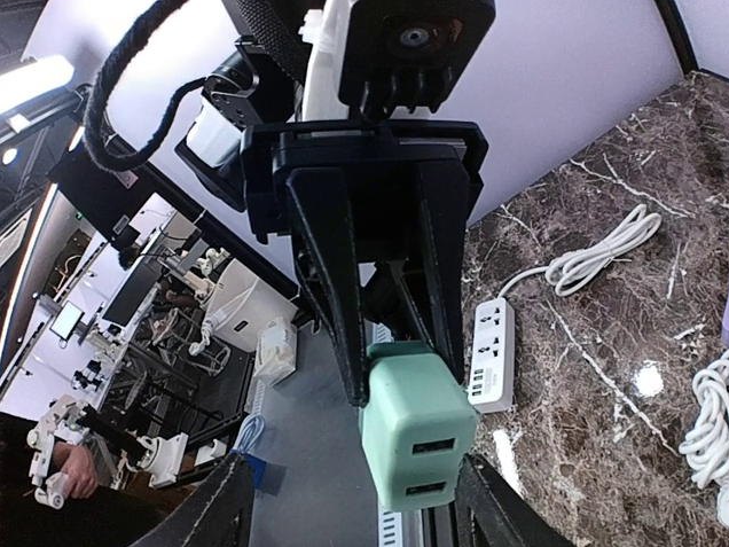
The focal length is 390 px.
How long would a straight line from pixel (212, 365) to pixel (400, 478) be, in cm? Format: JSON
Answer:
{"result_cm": 358.9}
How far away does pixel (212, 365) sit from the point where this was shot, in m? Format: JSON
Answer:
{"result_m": 3.321}
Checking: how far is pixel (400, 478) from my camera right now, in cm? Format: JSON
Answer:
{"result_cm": 10.2}
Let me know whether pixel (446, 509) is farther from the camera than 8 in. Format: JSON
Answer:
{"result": true}
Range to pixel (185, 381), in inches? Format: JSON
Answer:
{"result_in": 126.8}
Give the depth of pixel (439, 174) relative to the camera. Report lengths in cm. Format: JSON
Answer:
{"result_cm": 13.8}
